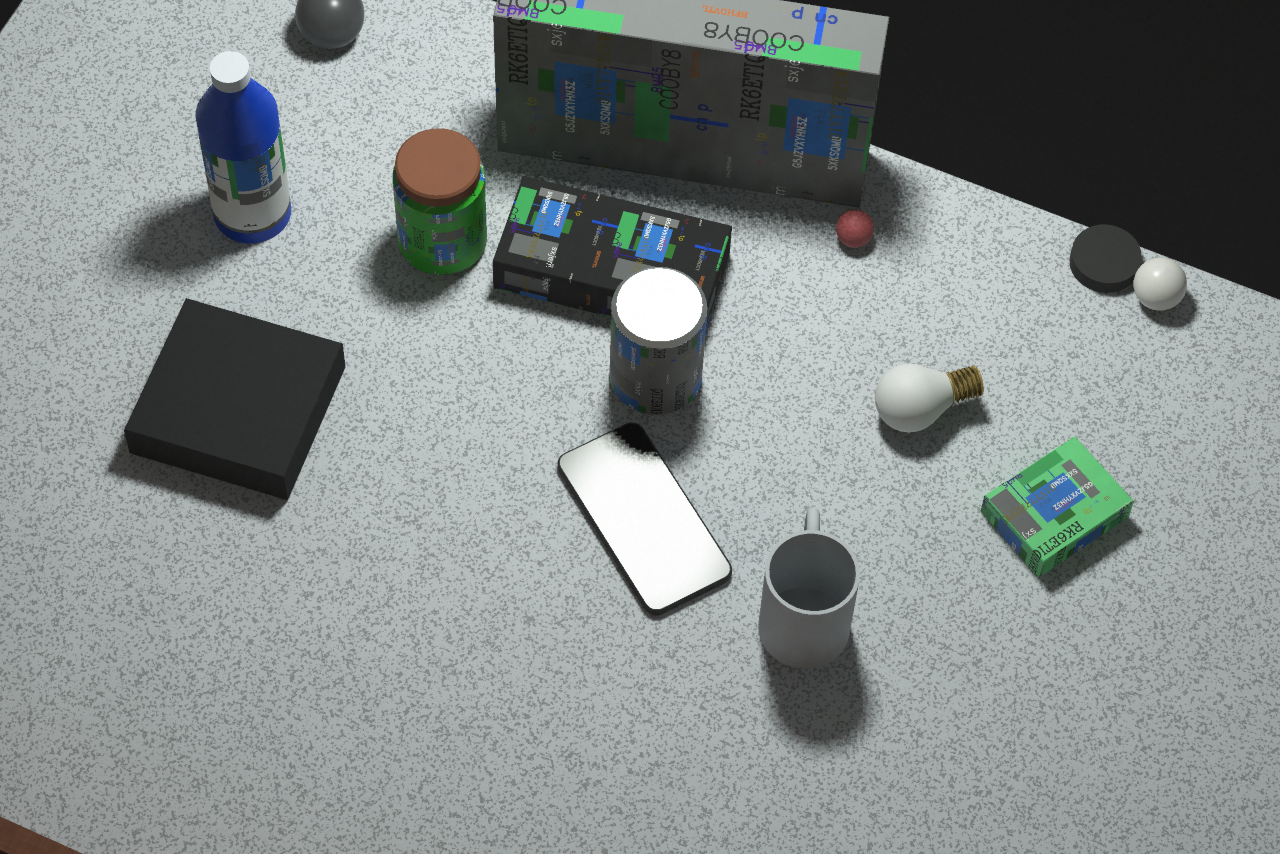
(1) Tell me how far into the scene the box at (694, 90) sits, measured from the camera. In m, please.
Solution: It's roughly 2.42 m from the lens.
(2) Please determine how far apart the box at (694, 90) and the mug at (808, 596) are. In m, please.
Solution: It's about 0.42 m.
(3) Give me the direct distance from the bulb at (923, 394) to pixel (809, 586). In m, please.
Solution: approx 0.18 m
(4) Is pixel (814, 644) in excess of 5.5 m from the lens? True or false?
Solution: false
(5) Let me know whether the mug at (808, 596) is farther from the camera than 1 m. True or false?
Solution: true
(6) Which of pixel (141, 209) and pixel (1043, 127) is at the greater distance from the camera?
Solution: Pixel (1043, 127) is the farther one.
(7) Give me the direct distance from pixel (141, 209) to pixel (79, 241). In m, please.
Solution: That's roughly 0.06 m.
